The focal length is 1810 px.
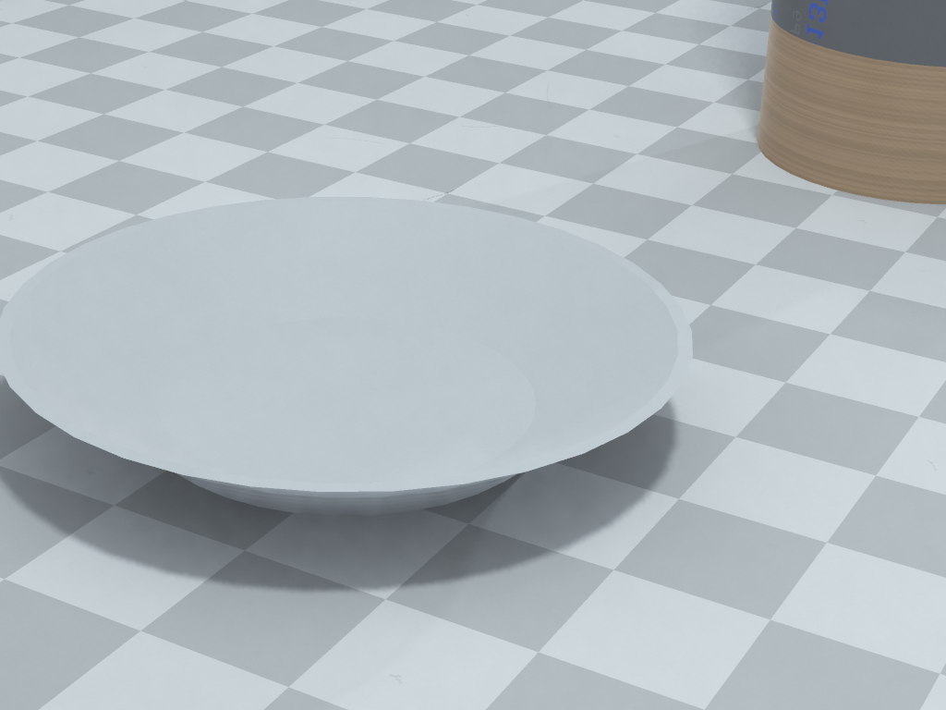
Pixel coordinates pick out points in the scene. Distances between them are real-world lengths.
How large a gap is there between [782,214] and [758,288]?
54mm

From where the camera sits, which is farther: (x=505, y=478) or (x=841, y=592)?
(x=505, y=478)

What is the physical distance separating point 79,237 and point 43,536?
0.486 ft

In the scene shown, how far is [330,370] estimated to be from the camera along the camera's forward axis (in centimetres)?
39.4

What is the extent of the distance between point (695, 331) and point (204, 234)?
0.118 meters

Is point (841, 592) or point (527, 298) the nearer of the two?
point (841, 592)

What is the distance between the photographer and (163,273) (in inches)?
16.20

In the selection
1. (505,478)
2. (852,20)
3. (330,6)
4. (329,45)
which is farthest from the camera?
(330,6)

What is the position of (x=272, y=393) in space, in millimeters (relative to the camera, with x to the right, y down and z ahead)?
(-43, 8, 383)

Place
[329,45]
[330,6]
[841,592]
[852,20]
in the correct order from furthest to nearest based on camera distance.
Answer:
[330,6]
[329,45]
[852,20]
[841,592]

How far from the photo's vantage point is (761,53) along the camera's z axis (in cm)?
64.5

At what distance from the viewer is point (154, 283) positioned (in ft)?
1.339

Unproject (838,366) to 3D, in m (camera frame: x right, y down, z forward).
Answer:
(0.084, 0.003, 0.414)

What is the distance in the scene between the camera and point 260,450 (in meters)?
0.360

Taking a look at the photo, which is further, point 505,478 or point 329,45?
point 329,45

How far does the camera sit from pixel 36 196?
493mm

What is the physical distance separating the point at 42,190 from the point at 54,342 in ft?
0.443

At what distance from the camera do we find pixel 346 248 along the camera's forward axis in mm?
430

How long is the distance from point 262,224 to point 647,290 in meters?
0.096

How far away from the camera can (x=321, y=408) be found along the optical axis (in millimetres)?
378

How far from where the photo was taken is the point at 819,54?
0.510 m

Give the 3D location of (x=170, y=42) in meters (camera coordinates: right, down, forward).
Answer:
(-0.106, -0.109, 0.631)

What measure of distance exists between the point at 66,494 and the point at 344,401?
0.204 feet
